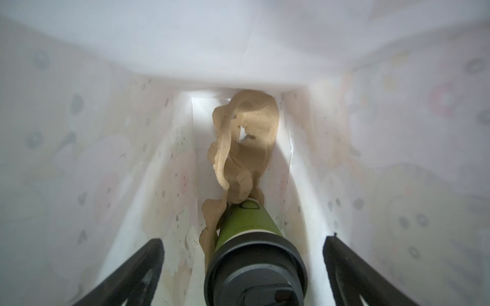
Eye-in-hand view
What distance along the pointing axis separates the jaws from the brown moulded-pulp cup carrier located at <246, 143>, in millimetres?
165 mm

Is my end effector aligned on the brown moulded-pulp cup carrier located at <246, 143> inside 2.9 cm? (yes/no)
yes

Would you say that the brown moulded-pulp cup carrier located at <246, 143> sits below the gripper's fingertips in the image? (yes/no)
no

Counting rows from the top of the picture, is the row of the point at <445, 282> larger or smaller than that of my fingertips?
larger

